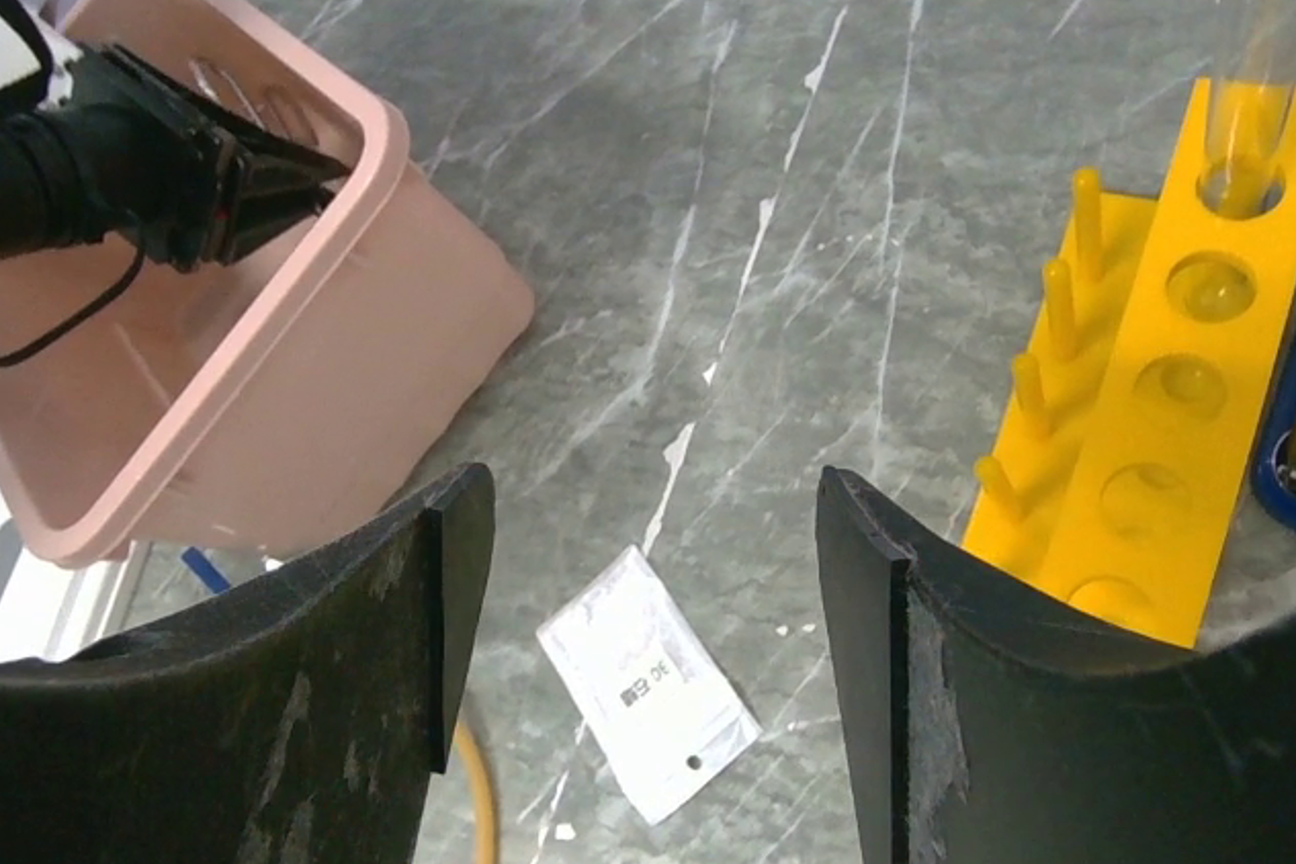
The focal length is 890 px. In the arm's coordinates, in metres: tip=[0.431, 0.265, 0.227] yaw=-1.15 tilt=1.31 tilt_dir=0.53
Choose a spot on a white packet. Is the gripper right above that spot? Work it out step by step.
White packet: pixel (674, 725)
Where the gripper would land: (904, 641)
Error right in the image ≈ -0.092 m
Error up in the image ≈ -0.028 m
Image right, in the arm's axes = (cos(yaw), sin(yaw)) = (cos(-1.15), sin(-1.15)) = (0.408, -0.913)
Image up, in the arm's axes = (-sin(yaw), cos(yaw)) = (0.913, 0.408)
Move = error right × image right + error up × image up = -0.092 × (0.408, -0.913) + (-0.028) × (0.913, 0.408) = (-0.063, 0.073) m
New position = tip + move = (0.431, 0.265) + (-0.063, 0.073) = (0.368, 0.338) m
Length of the move = √((-0.063)² + 0.073²) = 0.096 m
Lined up (within 0.02 m)? 0.096 ≥ 0.02, so no
